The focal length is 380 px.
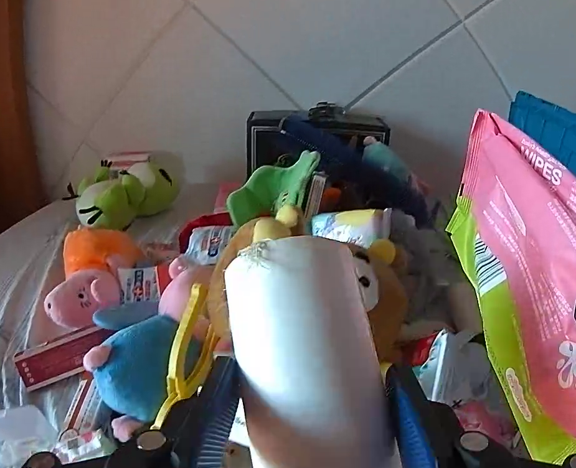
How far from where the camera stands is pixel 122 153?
86.0 centimetres

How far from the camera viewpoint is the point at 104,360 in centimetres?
29.5

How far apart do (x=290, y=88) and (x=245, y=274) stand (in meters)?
0.758

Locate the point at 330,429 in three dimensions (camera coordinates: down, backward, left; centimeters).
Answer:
(4.7, -8.4, -1.0)

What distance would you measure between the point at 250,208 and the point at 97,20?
24.46 inches

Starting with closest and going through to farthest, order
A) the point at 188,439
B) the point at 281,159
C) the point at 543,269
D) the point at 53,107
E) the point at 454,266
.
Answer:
the point at 188,439, the point at 543,269, the point at 454,266, the point at 281,159, the point at 53,107

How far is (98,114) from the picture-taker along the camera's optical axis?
0.815 metres

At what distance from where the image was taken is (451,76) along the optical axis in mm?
753

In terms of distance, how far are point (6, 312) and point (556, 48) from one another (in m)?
1.242

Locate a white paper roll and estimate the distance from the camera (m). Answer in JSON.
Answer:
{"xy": [311, 397], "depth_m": 0.088}

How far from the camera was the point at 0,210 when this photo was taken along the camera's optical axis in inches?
31.05

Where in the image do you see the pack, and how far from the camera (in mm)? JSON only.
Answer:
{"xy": [547, 273], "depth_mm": 137}

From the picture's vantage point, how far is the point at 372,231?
41.0cm

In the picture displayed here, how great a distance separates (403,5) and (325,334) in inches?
32.33

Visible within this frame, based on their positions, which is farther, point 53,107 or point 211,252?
point 53,107

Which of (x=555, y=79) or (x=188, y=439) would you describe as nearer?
(x=188, y=439)

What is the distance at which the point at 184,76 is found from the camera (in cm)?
77.8

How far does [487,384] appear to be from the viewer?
381 millimetres

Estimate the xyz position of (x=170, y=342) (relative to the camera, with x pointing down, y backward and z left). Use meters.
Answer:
(0.097, -0.329, 0.109)
